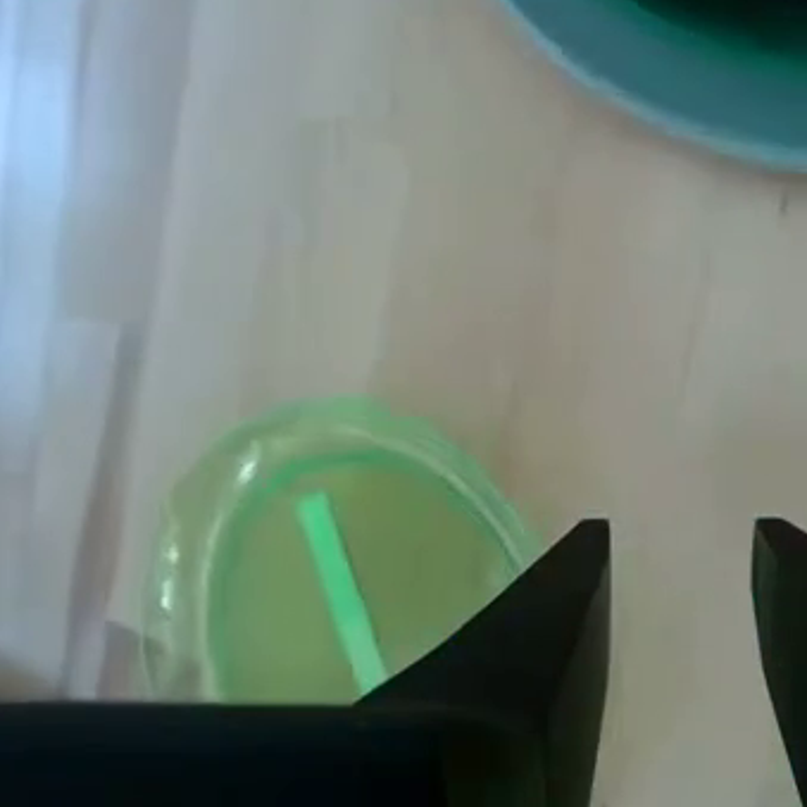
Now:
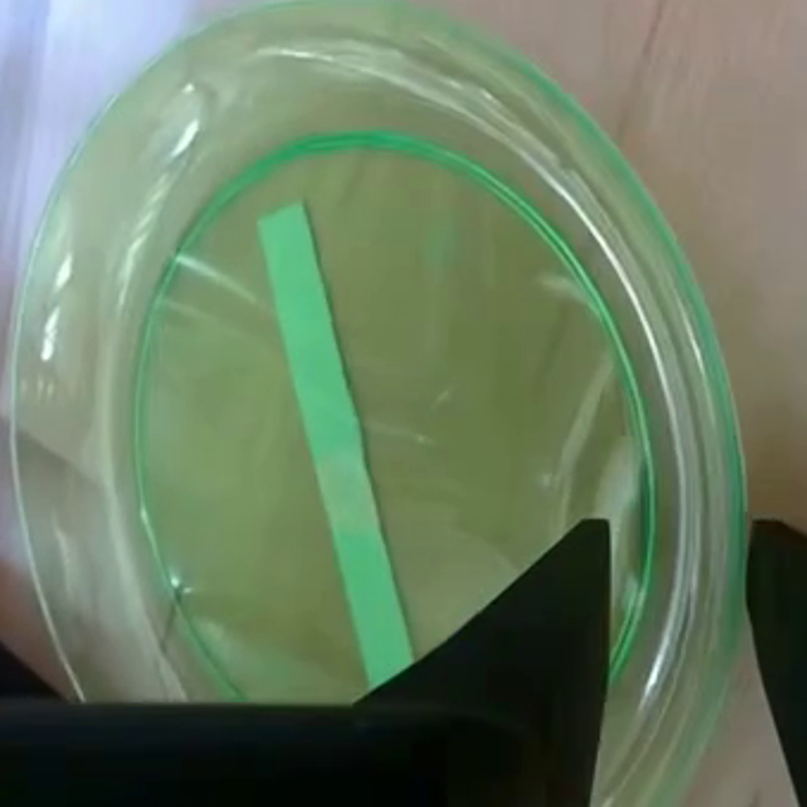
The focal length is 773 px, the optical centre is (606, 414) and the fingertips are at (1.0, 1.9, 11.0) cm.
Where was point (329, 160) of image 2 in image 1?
[339, 469]
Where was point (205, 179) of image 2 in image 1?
[262, 485]
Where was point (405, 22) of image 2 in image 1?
[379, 413]
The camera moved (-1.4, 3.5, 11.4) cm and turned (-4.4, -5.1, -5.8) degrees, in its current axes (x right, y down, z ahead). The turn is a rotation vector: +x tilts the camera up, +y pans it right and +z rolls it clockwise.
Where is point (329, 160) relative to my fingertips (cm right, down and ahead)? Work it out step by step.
In image 1: (339, 469)
Lens distortion: small
With the camera's turn undone = (339, 469) rotated by (4.4, 5.1, 5.8) degrees = (413, 386)
Disparity in y = 386 - 160 = 226 px
Pixels from centre = 386 - 414 = -28 px
Depth = (focal length × move down - pixels from centre × move ahead) / disparity = (773 × 3.5 - (-28) × 11.4) / 226 = (2705.5 - (-319.2)) / 226 = 3024.7 / 226 = 13.4 cm
Right of the camera = (x - centre x) × depth / focal length = (329 - 606) × 13.4 / 773 = -4.8 cm
Down from the camera = (y - centre y) × depth / focal length = (160 - 414) × 13.4 / 773 = -4.4 cm
Offset = (right, down, depth) - fingertips = (-4.8, -4.4, 13.4) - (1.0, 1.9, 11.0) = (-5.8, -6.3, 2.4) cm
Between the fingers? no
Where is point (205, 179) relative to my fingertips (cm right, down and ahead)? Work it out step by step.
In image 1: (262, 485)
Lens distortion: small
With the camera's turn undone = (262, 485) rotated by (4.4, 5.1, 5.8) degrees = (340, 394)
Disparity in y = 394 - 179 = 215 px
Pixels from centre = 394 - 414 = -20 px
Depth = (focal length × move down - pixels from centre × move ahead) / disparity = (773 × 3.5 - (-20) × 11.4) / 215 = (2705.5 - (-228)) / 215 = 2933.5 / 215 = 13.6 cm
Right of the camera = (x - centre x) × depth / focal length = (205 - 606) × 13.6 / 773 = -7.1 cm
Down from the camera = (y - centre y) × depth / focal length = (179 - 414) × 13.6 / 773 = -4.1 cm
Offset = (right, down, depth) - fingertips = (-7.1, -4.1, 13.6) - (1.0, 1.9, 11.0) = (-8.1, -6.0, 2.6) cm
Between the fingers? no
